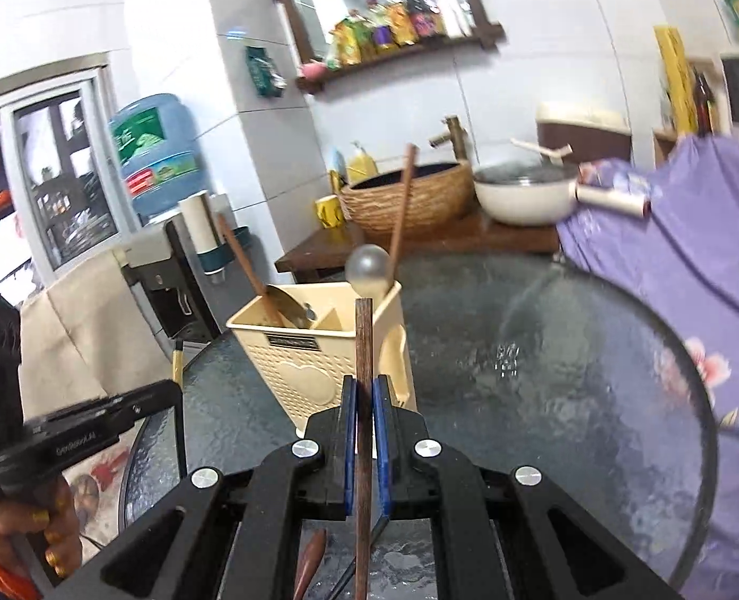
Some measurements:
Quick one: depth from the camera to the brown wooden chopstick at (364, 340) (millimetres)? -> I'd say 116mm.
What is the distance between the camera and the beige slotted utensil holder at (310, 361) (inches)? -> Depth: 9.5in.
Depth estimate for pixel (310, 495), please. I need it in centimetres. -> 6.4cm or so.
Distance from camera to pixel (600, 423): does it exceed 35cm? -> no
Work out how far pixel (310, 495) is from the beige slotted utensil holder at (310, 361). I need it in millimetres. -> roughly 181mm
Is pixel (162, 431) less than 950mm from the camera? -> yes
